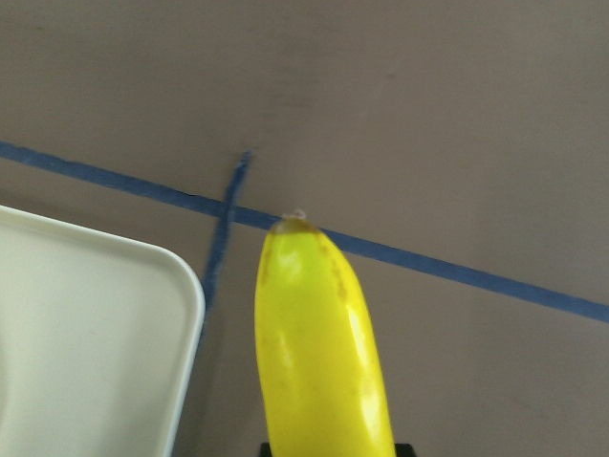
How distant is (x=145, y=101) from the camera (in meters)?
0.285

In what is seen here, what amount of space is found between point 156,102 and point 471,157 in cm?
20.8

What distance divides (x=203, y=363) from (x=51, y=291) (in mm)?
101

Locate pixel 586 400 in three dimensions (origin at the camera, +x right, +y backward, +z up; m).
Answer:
(0.178, -0.278, -0.109)

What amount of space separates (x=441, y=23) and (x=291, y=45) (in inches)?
4.09

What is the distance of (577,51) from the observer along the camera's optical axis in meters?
0.307

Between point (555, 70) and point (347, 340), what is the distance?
0.880 ft

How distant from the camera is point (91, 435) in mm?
257

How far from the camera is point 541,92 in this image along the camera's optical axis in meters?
0.301

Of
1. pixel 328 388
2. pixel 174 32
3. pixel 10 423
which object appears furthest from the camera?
pixel 174 32

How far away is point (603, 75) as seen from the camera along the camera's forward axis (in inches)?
12.03

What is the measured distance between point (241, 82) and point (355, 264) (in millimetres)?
139

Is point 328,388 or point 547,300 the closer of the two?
point 328,388

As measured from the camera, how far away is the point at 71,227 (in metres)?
0.264

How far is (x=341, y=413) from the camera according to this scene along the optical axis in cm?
13.6

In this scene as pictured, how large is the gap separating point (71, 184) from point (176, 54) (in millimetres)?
106

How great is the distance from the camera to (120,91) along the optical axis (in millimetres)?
284

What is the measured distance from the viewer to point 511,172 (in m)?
0.293

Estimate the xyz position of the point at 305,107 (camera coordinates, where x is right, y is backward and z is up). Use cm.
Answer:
(0.1, -29.0, 7.9)

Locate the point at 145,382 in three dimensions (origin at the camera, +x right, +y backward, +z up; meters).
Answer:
(-0.094, -0.263, -0.091)

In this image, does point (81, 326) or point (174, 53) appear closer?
point (81, 326)

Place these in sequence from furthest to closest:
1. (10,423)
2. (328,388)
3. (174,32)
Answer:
1. (174,32)
2. (10,423)
3. (328,388)
